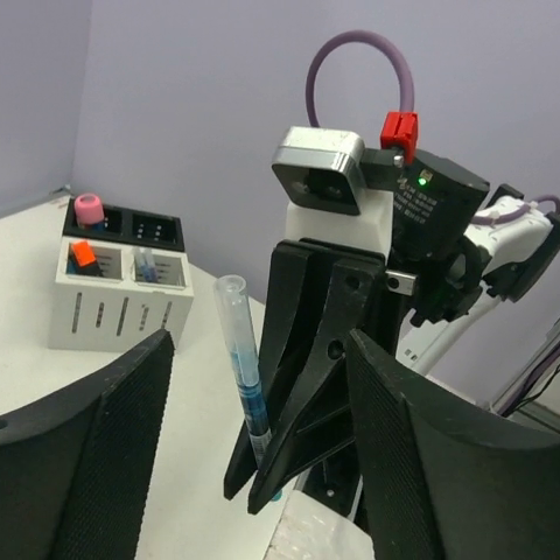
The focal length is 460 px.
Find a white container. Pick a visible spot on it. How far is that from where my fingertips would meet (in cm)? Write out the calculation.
Where the fingertips would meet: pixel (253, 358), depth ≈ 14.8 cm
White container: pixel (106, 314), depth ≈ 65.0 cm
Forward = object depth - fingertip depth = 65.0 - 14.8 = 50.2 cm
Right of the fingertips ≈ -23.8 cm
Down from the fingertips ≈ 2.0 cm
Straight-line distance = √(forward² + right² + down²) = √(50.2² + (-23.8)² + 2.0²) = 55.6 cm
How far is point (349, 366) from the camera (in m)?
0.133
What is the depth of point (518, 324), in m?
0.808
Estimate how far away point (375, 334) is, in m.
0.237
